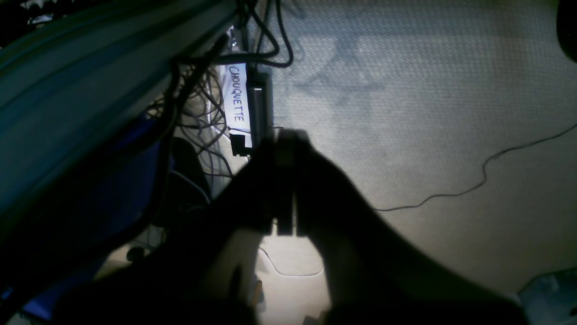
Tell me the distance from the viewpoint to the spot at pixel <378, 192>. (in centimeters) 73.2 cm, roughly.
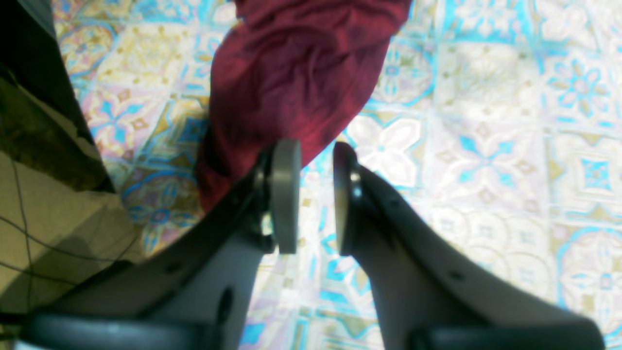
Tell me the distance from the viewpoint to the spot at pixel <100, 56>. (in centimeters) 30.4 cm, roughly.
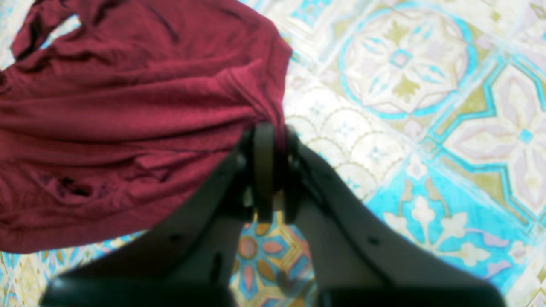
Tell me the distance from the viewpoint to the spot at pixel <308, 44>. (in centimeters) 19.6 cm, roughly.
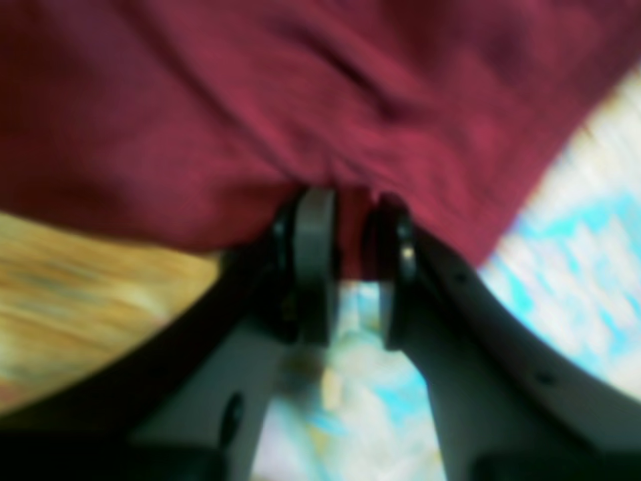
Tell me the distance from the viewpoint to the spot at pixel <519, 263>. (in centimeters) 13.4 cm, roughly.
